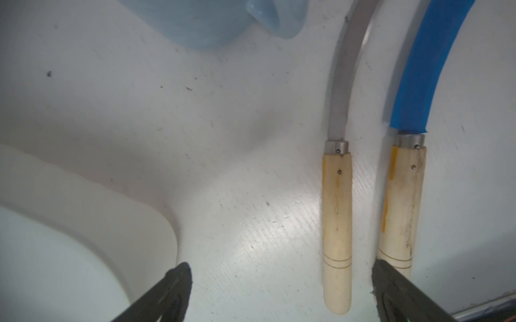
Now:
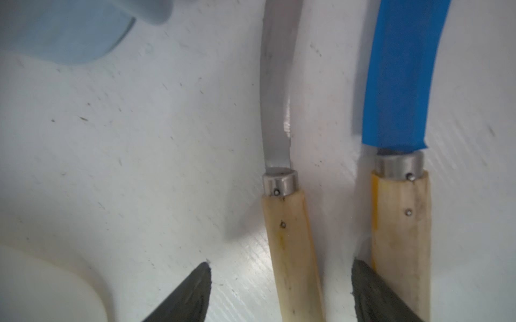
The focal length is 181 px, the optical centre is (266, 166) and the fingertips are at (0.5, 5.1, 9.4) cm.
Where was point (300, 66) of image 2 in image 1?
[357, 74]
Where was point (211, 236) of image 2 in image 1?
[273, 185]
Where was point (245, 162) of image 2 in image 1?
[310, 133]
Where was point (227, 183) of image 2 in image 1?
[293, 147]
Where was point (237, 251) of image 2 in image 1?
[291, 197]
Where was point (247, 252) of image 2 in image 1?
[298, 198]
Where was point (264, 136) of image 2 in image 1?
[329, 116]
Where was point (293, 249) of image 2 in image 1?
[343, 188]
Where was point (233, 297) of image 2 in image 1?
[281, 232]
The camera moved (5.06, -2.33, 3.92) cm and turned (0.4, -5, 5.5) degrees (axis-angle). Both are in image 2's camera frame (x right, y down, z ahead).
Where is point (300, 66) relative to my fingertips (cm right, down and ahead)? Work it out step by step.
Same point in image 1: (357, 74)
Lens distortion: small
Corrected for the turn = (357, 74) rotated by (-0.4, 5, -5.5) degrees = (368, 62)
Parallax in x = 368 - 300 = 68 px
Pixels from centre = 368 - 266 = 102 px
Depth = (focal length × move right - pixels from centre × move ahead) / parallax = (181 × 5.06 - 102 × 3.92) / 68 = (915.86 - 399.84) / 68 = 516.02 / 68 = 7.6 cm
Right of the camera ≈ 1.4 cm
Down from the camera ≈ -3.9 cm
From the fingertips = (right, down, depth) - fingertips = (1.4, -3.9, 7.6) - (0.5, 5.1, 9.4) = (0.9, -9.0, -1.8) cm
Would the fingertips close on that exact spot? no
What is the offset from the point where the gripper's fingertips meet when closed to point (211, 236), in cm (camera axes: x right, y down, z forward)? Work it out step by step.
Same point in image 1: (273, 185)
Lens distortion: small
Corrected for the turn = (273, 185) rotated by (-0.4, 5, -5.5) degrees = (291, 185)
Parallax in x = 291 - 211 = 80 px
Pixels from centre = 291 - 266 = 25 px
Depth = (focal length × move right - pixels from centre × move ahead) / parallax = (181 × 5.06 - 25 × 3.92) / 80 = (915.86 - 98) / 80 = 817.86 / 80 = 10.2 cm
Right of the camera ≈ -3.1 cm
Down from the camera ≈ 3.7 cm
From the fingertips = (right, down, depth) - fingertips = (-3.1, 3.7, 10.2) - (0.5, 5.1, 9.4) = (-3.6, -1.4, 0.8) cm
Would the fingertips close on that exact spot? maybe
